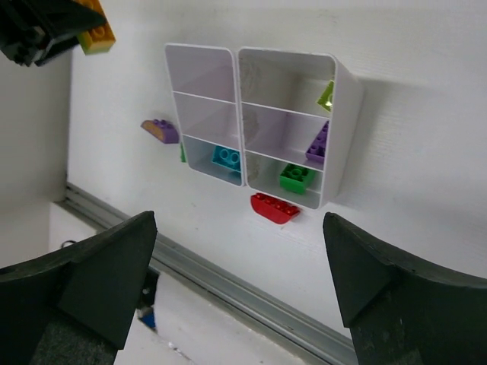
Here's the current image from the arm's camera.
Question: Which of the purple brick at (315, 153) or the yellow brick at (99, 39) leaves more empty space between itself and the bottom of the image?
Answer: The yellow brick.

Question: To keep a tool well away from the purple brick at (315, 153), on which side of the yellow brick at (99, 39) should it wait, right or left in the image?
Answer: Left.

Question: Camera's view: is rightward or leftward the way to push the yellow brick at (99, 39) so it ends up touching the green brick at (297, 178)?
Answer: Rightward.

